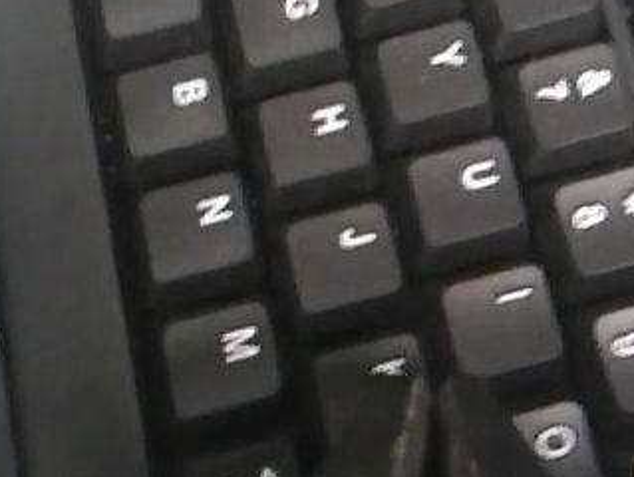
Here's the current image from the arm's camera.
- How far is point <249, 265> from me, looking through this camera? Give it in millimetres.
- approx. 137 mm
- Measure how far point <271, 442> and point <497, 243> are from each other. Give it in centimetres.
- approx. 4.1 cm
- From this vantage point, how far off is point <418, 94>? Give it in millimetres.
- approx. 140 mm
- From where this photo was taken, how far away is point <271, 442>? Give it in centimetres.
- approx. 13.1 cm
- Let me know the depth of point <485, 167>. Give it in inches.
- approx. 5.3 in
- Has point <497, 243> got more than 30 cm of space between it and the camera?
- no
